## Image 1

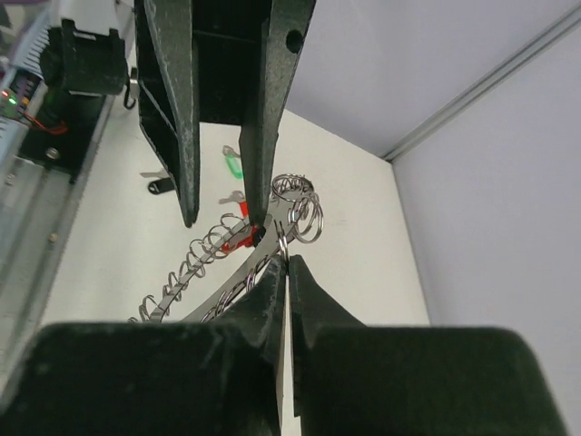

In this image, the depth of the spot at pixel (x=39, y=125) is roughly 46.2 centimetres.
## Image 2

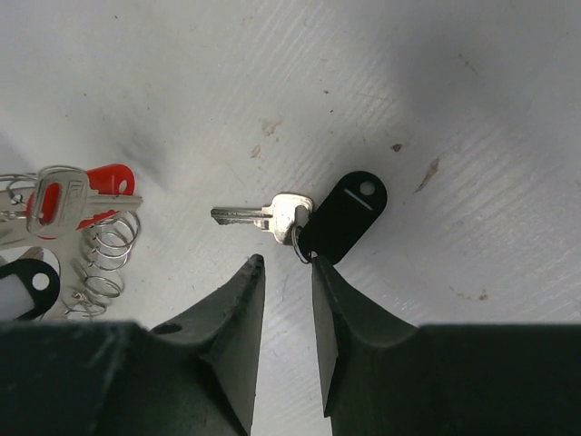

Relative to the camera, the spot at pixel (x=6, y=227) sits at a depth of 12.5 centimetres.
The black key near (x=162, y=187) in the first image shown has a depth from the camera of 52.9 centimetres.
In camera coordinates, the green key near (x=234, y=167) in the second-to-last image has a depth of 63.8 centimetres.
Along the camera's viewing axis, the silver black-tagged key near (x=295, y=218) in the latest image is 16.1 centimetres out.
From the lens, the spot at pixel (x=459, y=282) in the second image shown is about 14.8 centimetres away.
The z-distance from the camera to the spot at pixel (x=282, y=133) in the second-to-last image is 77.5 centimetres.
